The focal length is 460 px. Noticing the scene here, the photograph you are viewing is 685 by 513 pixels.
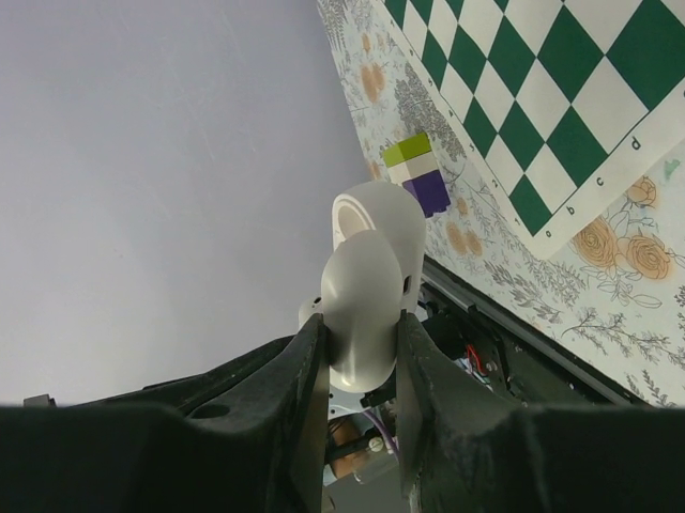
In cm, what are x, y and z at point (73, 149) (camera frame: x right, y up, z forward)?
(-39.4, 15.8, 69.5)

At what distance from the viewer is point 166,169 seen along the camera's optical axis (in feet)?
2.414

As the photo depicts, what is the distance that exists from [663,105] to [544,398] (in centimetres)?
32.3

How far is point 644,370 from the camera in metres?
0.289

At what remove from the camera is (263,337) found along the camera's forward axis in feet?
2.847

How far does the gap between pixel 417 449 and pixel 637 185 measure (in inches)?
8.72

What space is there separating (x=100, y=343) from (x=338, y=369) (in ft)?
2.562

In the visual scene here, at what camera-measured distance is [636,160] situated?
9.04 inches

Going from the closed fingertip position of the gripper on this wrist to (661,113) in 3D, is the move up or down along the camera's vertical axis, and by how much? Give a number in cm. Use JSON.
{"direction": "up", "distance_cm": 8.6}

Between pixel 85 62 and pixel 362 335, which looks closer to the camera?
pixel 362 335

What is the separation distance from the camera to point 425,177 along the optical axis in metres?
0.467

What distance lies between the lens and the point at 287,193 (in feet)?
2.610

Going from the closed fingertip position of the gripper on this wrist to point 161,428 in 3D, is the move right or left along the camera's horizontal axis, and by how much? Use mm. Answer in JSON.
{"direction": "left", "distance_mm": 21}

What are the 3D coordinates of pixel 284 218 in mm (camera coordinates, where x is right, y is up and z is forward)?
(-100, 65, 807)

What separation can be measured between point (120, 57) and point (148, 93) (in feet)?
0.189

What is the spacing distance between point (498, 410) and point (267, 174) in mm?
741

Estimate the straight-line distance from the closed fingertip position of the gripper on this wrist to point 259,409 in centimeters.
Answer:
8.0

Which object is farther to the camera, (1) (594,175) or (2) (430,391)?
(1) (594,175)

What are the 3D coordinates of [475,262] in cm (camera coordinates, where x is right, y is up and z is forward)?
(13.9, -0.6, 47.7)

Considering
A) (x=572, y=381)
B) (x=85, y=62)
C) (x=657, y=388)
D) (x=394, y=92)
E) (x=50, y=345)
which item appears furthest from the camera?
(x=50, y=345)

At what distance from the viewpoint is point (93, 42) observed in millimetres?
660

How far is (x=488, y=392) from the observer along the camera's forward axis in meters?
0.080

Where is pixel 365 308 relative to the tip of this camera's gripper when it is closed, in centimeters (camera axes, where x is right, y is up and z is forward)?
(0.0, 0.6, -2.6)

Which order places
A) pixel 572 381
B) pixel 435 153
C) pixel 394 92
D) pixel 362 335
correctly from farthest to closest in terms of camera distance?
pixel 394 92, pixel 435 153, pixel 572 381, pixel 362 335

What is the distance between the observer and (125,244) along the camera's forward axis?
2.479ft

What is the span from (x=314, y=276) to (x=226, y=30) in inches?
16.64

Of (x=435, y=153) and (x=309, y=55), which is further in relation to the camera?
(x=309, y=55)
